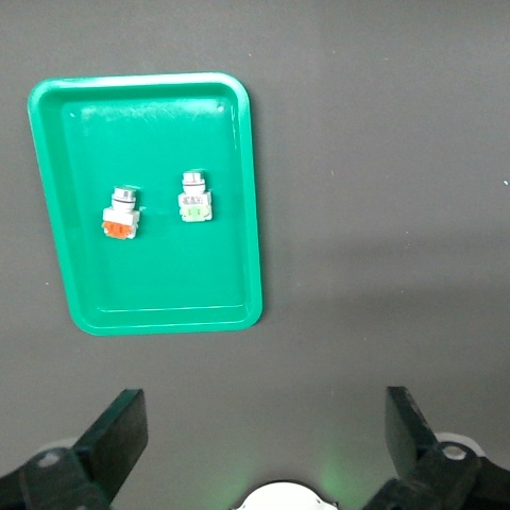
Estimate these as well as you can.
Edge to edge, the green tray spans 259 mm.
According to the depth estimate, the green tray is 519 mm from the camera.
